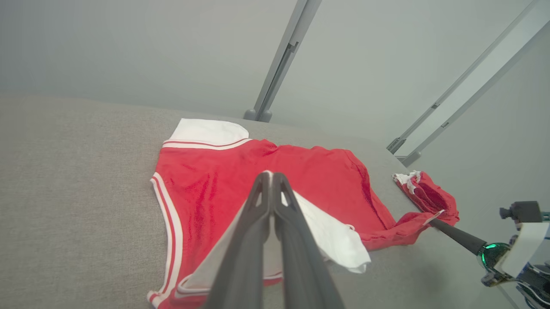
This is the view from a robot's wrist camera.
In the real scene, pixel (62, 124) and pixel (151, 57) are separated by 34.2 cm, point to point.
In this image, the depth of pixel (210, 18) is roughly 53.2 cm.
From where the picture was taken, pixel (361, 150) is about 62.6 cm away.
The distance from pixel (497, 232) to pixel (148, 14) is 145.8 cm.
